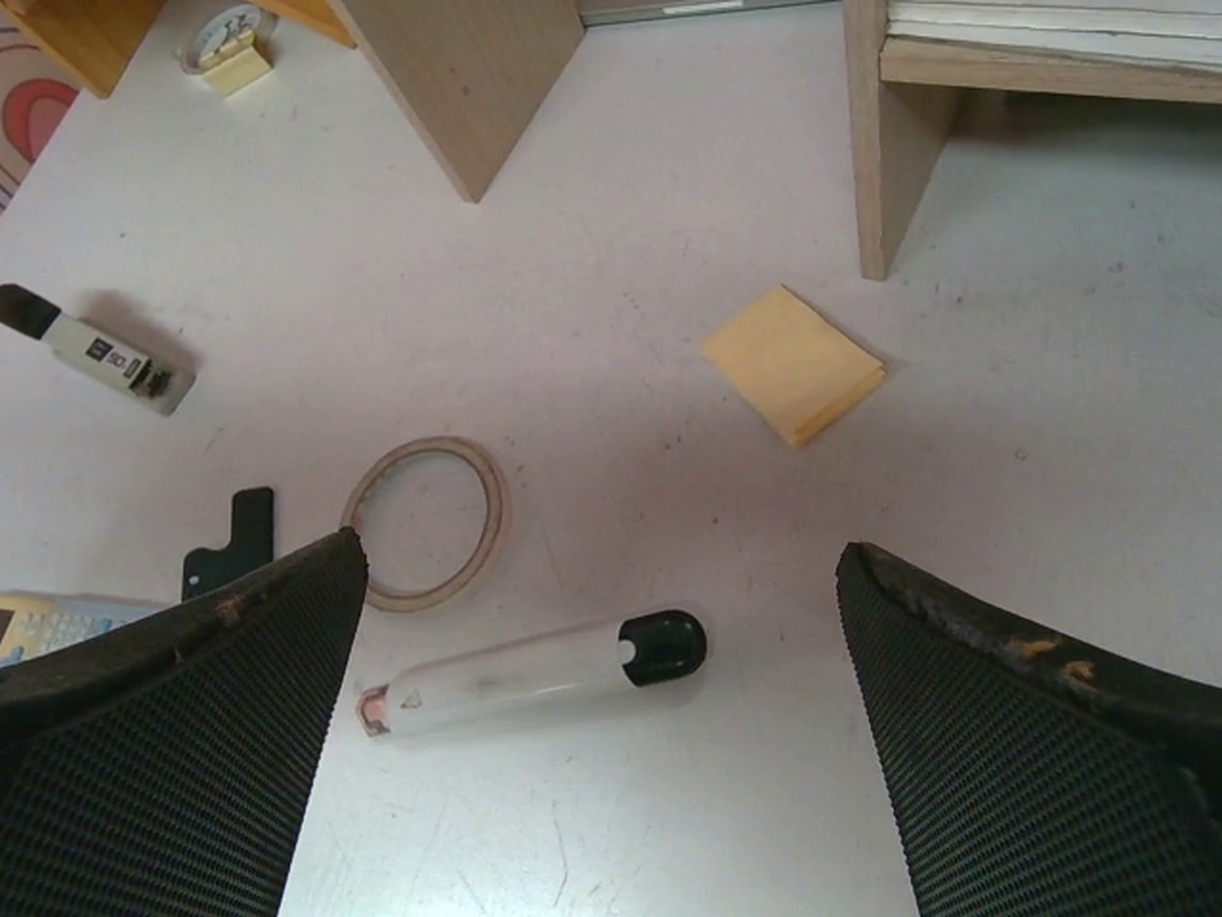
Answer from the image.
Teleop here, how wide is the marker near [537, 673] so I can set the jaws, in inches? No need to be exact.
1 in

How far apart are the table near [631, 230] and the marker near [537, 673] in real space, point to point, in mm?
244 mm

